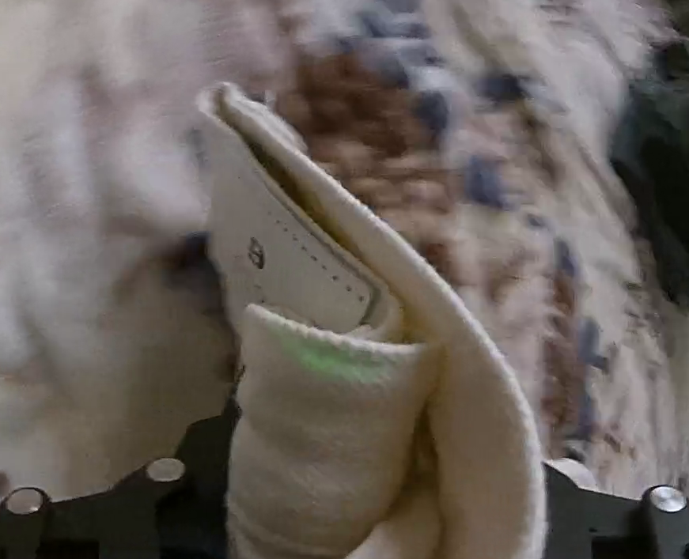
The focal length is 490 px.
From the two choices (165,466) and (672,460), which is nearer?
(165,466)

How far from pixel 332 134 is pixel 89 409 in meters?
0.179

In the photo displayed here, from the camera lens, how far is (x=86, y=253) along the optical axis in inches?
6.88

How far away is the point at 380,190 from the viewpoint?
0.857 ft

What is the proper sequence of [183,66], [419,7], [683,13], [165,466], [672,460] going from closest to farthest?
1. [165,466]
2. [183,66]
3. [419,7]
4. [672,460]
5. [683,13]

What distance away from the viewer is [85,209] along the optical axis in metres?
0.178

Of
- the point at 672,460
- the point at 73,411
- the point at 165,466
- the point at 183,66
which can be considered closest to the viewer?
the point at 165,466

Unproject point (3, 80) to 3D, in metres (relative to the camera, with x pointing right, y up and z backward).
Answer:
(-0.149, 0.084, -0.163)

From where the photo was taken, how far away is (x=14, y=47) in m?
0.167

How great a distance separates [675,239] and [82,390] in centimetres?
59.4

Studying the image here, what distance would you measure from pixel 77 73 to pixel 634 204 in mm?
556

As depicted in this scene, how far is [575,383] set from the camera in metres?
0.384

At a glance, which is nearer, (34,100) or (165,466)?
(165,466)

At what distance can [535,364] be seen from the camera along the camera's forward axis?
0.347 metres

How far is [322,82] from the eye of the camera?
258mm

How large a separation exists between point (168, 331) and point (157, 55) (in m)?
0.132

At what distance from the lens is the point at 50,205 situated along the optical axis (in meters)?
0.170

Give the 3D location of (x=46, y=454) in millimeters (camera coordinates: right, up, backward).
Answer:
(-111, -68, -152)

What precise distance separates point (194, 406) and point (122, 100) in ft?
0.452

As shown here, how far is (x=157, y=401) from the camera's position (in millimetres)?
179

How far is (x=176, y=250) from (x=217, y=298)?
26 mm

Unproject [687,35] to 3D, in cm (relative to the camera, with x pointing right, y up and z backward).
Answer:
(103.5, 70.0, -106.2)

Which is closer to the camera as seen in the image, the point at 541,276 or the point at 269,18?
the point at 269,18
